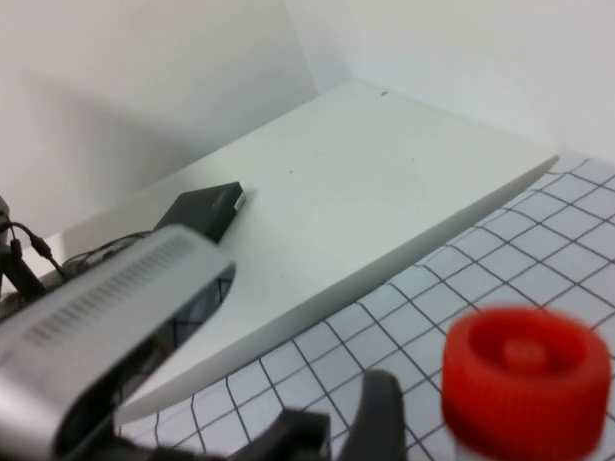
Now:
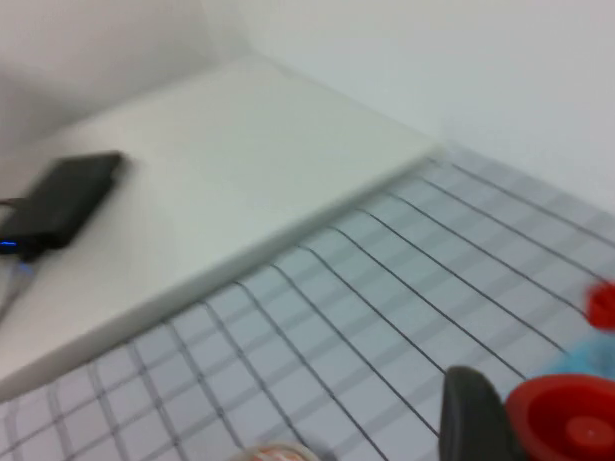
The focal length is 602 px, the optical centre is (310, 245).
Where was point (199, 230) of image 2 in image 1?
[316, 252]
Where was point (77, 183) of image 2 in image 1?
[203, 214]
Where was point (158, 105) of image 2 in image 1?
[273, 139]
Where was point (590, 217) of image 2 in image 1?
out of view
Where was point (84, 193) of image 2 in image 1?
[210, 222]
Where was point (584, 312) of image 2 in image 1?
out of view
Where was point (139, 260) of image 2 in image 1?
[262, 282]
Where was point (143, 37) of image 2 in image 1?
[257, 77]
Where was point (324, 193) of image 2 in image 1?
[439, 210]
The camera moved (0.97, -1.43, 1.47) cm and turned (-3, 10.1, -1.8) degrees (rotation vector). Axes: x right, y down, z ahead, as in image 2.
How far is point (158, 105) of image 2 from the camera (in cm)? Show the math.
In image 1: (273, 139)
Lens distortion: small
Without the rotation = (273, 139) rotated by (3, -10.1, 1.8) degrees = (167, 100)
Shift in x = 167 - 158 = 9 px, too small to triangulate
Depth ~ 106.3 cm
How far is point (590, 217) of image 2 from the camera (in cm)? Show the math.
In image 1: out of view, so can't triangulate
Depth ~ 55.2 cm
